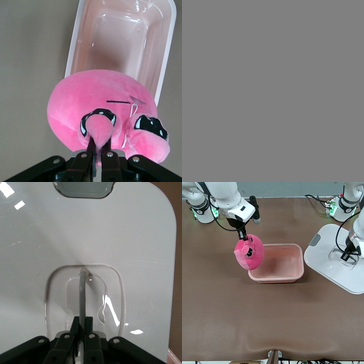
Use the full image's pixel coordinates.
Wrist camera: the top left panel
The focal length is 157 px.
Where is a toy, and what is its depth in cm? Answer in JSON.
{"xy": [102, 105], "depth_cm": 20.0}
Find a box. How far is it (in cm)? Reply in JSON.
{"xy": [120, 37], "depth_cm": 50.9}
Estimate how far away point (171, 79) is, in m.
0.533
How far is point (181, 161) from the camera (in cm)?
55.4
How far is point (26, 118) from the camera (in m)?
0.510
